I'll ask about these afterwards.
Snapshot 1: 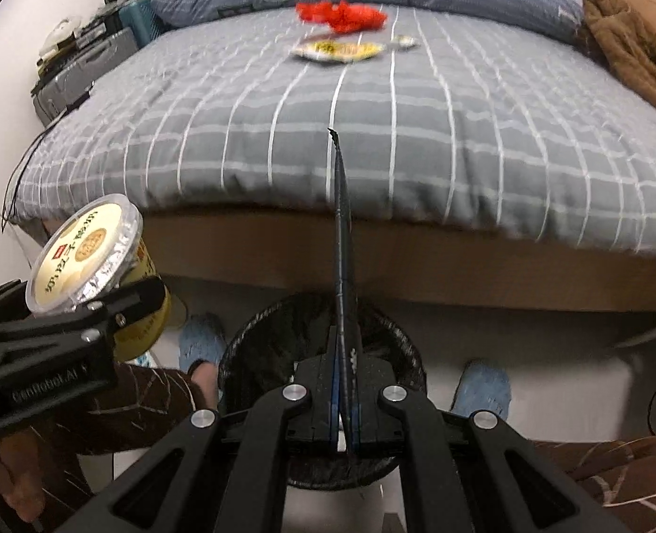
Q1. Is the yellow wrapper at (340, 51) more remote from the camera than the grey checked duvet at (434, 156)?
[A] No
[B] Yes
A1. [B]

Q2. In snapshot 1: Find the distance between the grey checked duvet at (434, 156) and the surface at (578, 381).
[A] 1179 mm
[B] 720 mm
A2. [B]

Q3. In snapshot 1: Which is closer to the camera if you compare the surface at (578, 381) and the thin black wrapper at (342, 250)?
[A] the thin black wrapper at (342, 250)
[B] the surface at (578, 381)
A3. [A]

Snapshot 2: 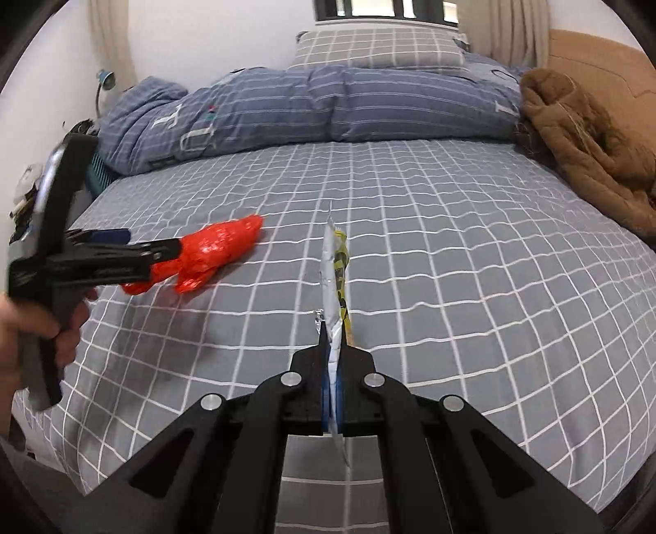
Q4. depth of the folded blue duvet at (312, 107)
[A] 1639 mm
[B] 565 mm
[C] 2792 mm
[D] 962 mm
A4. [B]

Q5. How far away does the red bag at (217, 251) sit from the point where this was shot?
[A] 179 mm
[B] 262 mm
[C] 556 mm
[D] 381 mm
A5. [B]

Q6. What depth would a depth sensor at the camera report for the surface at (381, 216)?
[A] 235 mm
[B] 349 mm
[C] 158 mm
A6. [B]

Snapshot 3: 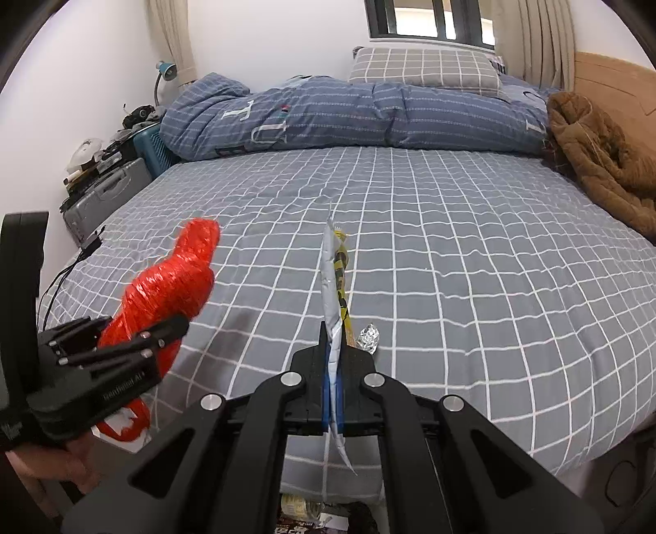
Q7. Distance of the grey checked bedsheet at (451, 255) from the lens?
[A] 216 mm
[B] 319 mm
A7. [B]

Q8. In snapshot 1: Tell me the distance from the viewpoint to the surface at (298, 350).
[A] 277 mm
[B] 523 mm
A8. [B]

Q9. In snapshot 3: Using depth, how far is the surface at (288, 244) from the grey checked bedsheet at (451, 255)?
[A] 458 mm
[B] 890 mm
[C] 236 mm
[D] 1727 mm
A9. [C]

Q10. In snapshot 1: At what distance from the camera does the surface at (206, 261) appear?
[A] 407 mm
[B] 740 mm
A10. [A]

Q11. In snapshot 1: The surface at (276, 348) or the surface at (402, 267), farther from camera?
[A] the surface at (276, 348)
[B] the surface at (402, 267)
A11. [A]

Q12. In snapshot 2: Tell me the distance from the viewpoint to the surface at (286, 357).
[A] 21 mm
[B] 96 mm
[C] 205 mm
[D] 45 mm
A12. [C]

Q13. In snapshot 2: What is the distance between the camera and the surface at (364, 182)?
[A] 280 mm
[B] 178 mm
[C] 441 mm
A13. [C]

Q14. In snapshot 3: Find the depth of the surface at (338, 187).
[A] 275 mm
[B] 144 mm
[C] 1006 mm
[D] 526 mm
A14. [D]

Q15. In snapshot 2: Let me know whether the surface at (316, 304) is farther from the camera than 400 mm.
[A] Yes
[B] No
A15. [B]

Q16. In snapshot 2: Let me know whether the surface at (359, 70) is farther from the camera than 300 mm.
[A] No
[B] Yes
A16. [B]

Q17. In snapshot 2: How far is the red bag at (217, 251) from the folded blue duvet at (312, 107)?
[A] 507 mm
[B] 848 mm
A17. [A]

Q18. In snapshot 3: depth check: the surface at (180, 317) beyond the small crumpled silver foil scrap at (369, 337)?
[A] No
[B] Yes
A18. [A]

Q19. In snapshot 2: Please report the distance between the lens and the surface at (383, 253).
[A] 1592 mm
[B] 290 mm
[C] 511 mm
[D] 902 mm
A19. [B]

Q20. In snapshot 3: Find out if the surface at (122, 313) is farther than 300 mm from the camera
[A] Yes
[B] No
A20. [B]

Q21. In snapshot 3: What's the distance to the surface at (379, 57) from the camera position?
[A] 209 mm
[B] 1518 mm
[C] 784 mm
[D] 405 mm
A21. [C]

